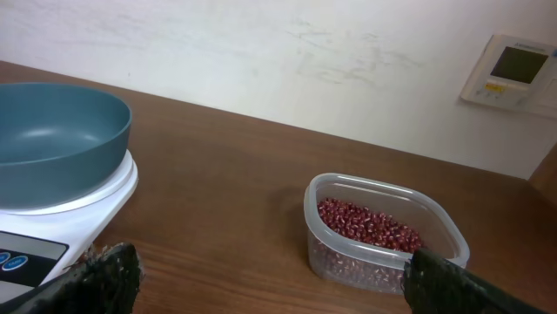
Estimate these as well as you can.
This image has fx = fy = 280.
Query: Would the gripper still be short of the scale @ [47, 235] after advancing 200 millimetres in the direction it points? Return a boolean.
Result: false
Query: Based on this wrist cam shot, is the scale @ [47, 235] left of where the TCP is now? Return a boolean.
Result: true
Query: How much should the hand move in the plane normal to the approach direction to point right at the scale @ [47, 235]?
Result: 204 millimetres to the left / 96 millimetres down
